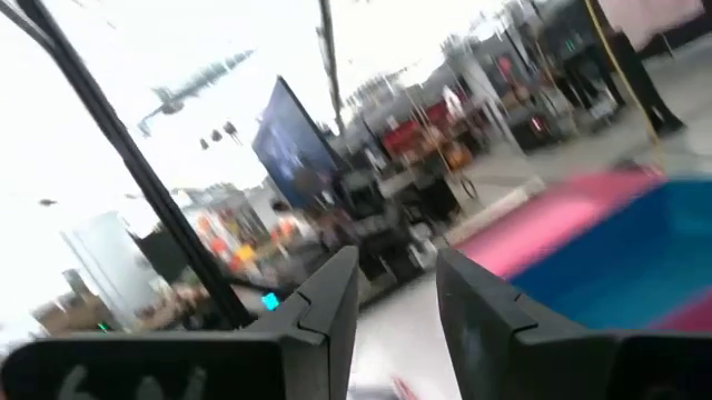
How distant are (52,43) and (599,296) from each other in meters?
0.754

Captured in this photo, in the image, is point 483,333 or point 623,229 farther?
point 623,229

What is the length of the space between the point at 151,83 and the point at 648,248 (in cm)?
348.7

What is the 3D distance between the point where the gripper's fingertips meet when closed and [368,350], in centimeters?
38.7

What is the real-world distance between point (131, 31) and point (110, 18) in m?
0.164

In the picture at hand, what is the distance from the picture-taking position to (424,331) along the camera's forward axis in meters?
0.427

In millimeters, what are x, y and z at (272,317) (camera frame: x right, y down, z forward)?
(-15, 21, 64)

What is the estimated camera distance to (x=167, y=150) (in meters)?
3.061

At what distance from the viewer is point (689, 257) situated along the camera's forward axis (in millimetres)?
308

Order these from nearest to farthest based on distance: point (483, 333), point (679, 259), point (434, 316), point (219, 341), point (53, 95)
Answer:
point (219, 341) < point (483, 333) < point (679, 259) < point (434, 316) < point (53, 95)

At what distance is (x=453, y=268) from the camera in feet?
0.295

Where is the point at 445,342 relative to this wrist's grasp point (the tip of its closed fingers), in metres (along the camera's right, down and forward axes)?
(0.083, 0.134, 0.277)

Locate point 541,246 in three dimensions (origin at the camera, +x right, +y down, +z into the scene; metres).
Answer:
(0.230, 0.057, 0.451)

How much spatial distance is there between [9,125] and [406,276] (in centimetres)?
296.1

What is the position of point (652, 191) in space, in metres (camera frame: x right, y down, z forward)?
(0.303, -0.010, 0.367)

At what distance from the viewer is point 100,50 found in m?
2.847

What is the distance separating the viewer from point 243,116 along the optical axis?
10.400ft

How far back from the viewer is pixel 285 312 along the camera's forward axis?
0.065m

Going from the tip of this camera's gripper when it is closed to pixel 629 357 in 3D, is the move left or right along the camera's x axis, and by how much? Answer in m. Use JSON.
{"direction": "right", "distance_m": 0.020}

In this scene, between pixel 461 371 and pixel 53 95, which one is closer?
pixel 461 371

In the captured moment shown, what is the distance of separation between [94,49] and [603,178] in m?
3.587

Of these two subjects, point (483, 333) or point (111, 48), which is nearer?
point (483, 333)

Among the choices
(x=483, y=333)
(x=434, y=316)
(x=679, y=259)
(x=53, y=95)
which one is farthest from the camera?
(x=53, y=95)

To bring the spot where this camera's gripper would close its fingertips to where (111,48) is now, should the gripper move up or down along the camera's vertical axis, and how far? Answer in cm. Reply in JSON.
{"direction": "up", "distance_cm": 125.2}

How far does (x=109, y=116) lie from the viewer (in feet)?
1.734

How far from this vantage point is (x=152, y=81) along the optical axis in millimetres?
2992

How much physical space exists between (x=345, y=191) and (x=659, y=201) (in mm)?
421
